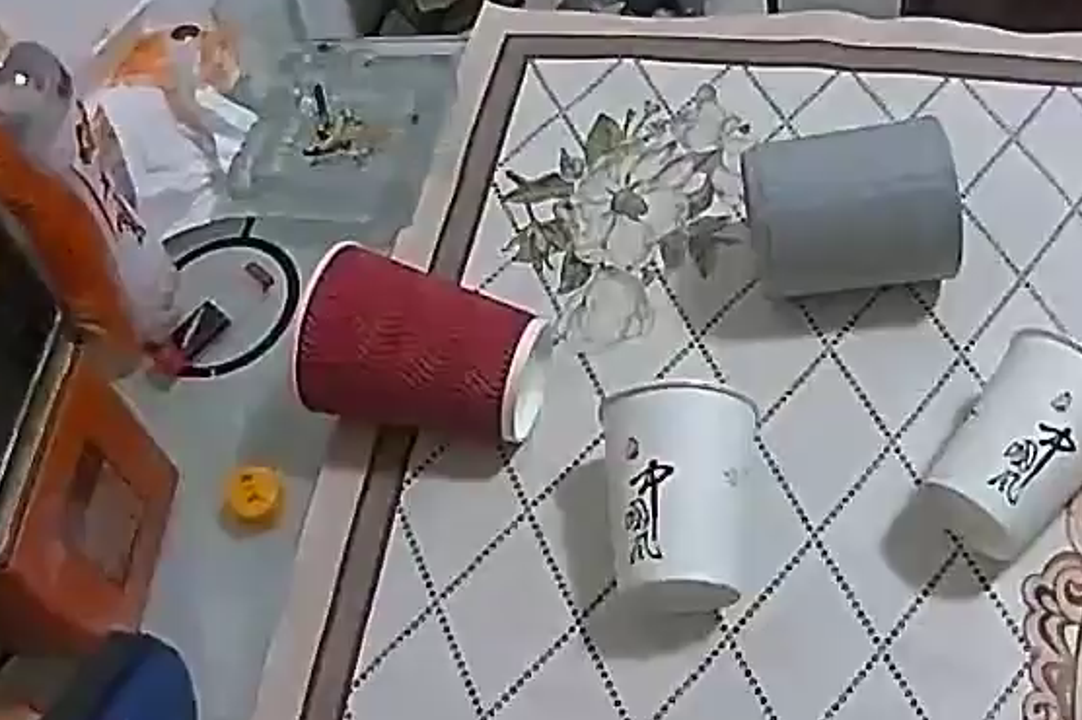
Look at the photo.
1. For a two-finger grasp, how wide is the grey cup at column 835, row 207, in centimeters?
10.6 centimeters or so.
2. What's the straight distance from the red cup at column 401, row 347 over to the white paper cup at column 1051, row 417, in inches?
About 11.8 inches, straight-line.
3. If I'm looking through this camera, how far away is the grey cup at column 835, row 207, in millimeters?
Approximately 581 millimeters.
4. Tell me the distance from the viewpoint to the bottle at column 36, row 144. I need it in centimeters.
Around 51.7 centimeters.
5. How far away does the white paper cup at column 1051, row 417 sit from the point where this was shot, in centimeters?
The camera is 51.1 centimeters from the white paper cup at column 1051, row 417.
